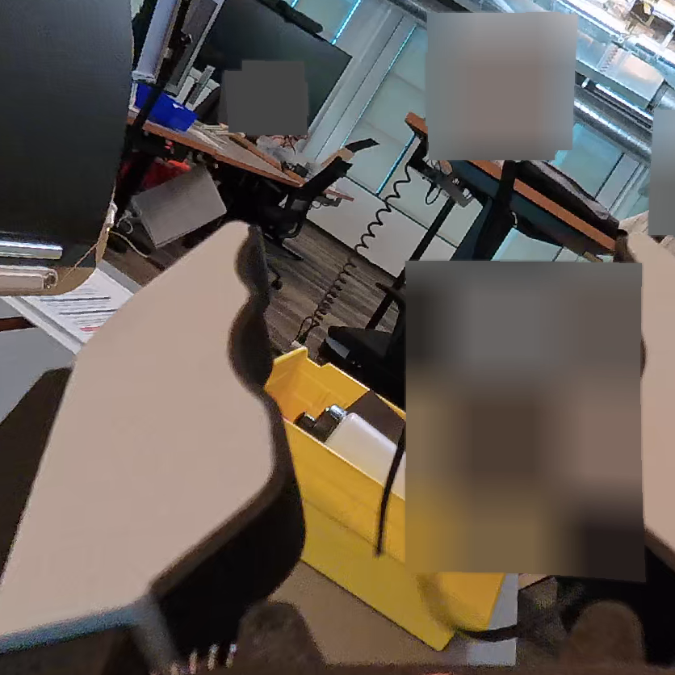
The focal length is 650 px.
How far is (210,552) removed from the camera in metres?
0.07

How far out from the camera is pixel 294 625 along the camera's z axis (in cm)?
6.4

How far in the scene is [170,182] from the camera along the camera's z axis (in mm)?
3575

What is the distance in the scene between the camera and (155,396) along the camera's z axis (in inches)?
3.58

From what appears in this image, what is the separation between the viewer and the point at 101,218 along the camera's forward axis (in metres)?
0.52

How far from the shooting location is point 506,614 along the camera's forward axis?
2.281ft

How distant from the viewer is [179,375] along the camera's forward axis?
9.4 centimetres
